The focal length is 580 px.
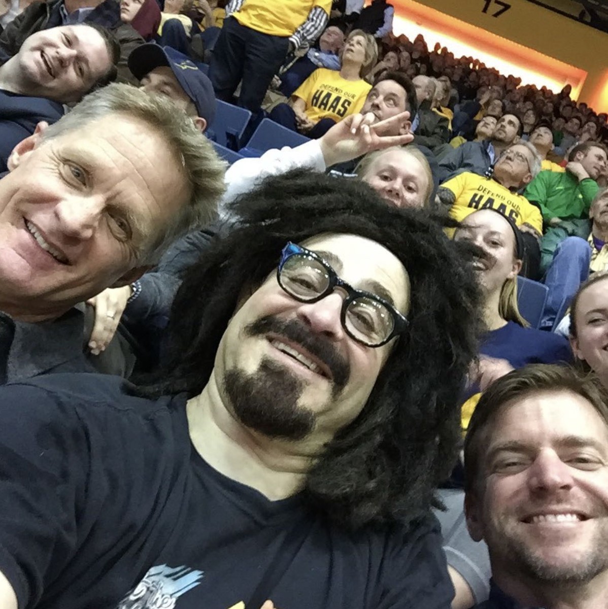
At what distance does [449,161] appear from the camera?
3852mm

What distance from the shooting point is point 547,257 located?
11.2ft

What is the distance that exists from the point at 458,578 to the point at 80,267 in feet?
3.16

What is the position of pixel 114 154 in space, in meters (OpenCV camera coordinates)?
(-0.35, -0.28, 1.07)

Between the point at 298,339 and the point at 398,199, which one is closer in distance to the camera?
the point at 298,339

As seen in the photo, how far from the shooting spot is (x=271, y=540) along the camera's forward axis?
87cm

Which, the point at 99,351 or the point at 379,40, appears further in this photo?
the point at 379,40

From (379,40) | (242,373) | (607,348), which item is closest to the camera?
(242,373)

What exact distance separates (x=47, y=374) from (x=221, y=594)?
472mm

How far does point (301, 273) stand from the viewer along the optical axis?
3.34 feet

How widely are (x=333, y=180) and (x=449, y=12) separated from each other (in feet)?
36.5

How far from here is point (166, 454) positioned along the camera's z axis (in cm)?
87

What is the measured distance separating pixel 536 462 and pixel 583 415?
173mm

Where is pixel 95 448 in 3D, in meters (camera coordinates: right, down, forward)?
(-0.28, 0.19, 0.78)

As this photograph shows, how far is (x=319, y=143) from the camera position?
1.81 m

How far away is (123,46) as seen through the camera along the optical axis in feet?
10.2

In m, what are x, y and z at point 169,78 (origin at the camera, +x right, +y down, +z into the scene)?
(-0.51, -0.85, 2.20)

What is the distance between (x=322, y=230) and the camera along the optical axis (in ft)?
3.71

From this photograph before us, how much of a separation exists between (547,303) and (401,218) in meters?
1.94

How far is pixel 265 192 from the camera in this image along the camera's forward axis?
4.13 feet

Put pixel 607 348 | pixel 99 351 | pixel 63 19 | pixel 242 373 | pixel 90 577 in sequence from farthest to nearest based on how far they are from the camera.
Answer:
1. pixel 63 19
2. pixel 607 348
3. pixel 99 351
4. pixel 242 373
5. pixel 90 577

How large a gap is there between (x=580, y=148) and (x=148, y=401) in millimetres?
4657
